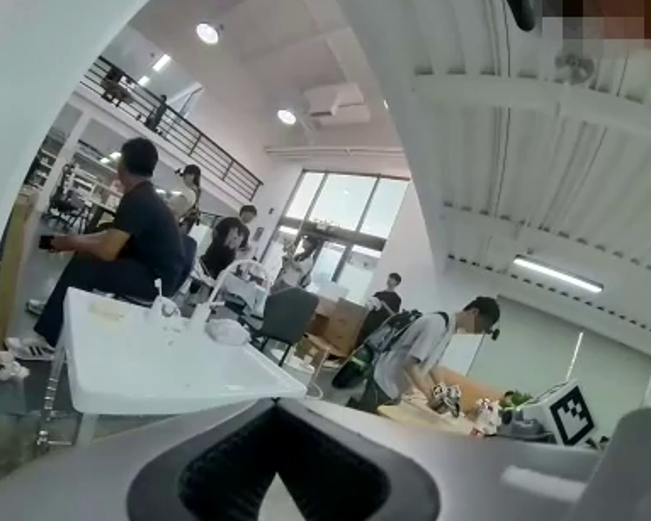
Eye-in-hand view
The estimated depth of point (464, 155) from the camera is 2.35 m.
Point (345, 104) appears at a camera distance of 5.74 m.
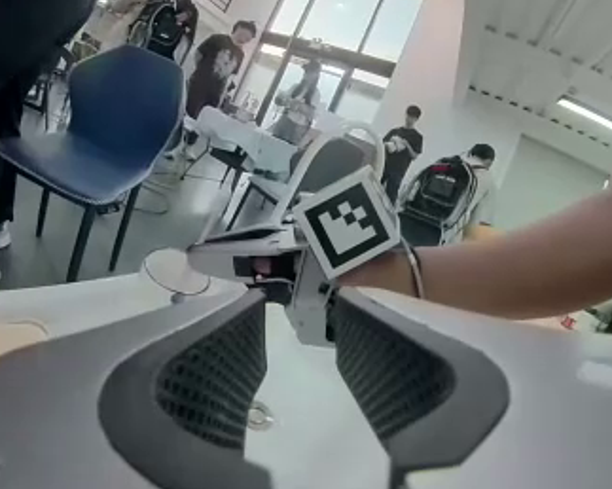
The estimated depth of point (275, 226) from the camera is 0.31 m.
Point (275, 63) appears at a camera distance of 5.21 m.
